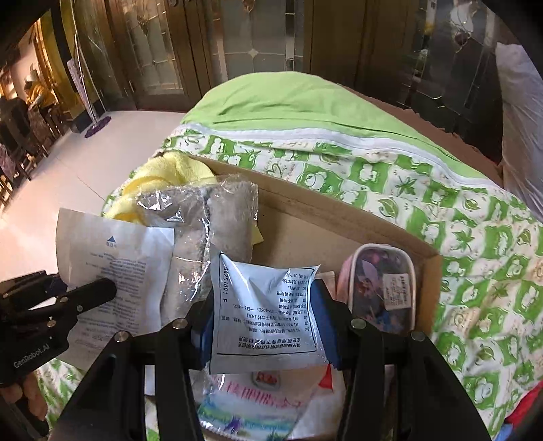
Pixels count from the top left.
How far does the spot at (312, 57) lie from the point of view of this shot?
The depth is 0.623 meters.
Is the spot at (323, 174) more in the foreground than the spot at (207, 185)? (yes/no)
no
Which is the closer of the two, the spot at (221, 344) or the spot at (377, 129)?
The spot at (221, 344), it seems.
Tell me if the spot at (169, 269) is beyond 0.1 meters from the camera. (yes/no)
yes
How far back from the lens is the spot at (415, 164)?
I'd estimate 0.175 meters.
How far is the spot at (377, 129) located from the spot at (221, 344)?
About 0.251 meters apart.
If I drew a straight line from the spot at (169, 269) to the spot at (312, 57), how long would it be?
Around 0.899 meters.
